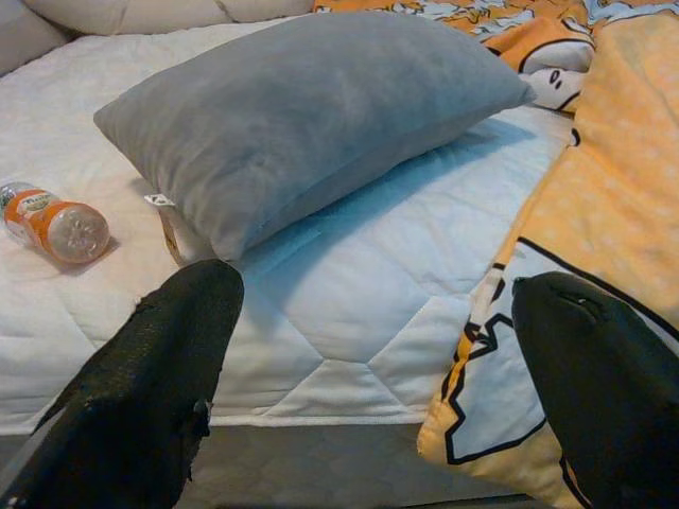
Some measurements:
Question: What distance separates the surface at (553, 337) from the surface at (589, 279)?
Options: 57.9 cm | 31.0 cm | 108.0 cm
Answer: 31.0 cm

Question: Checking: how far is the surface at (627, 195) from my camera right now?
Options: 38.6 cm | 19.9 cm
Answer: 38.6 cm

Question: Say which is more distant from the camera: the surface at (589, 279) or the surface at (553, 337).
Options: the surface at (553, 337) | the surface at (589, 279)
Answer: the surface at (589, 279)

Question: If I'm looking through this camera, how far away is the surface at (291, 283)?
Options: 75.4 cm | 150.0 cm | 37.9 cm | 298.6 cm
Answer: 37.9 cm

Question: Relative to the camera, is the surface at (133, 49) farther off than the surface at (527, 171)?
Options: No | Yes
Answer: Yes

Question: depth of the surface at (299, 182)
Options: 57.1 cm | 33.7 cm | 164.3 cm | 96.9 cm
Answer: 33.7 cm

